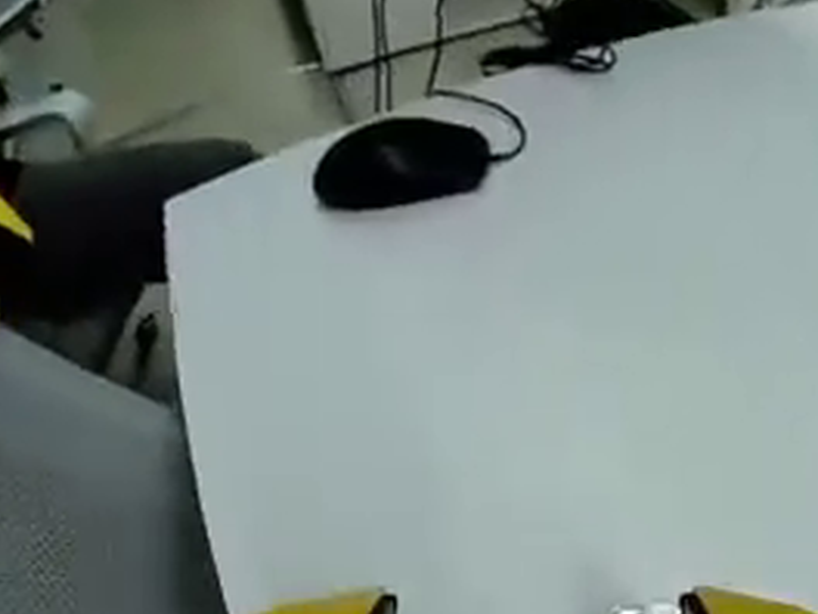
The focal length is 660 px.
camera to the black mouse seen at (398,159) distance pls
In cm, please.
Roughly 38.9 cm.
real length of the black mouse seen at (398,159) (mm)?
Roughly 108 mm.
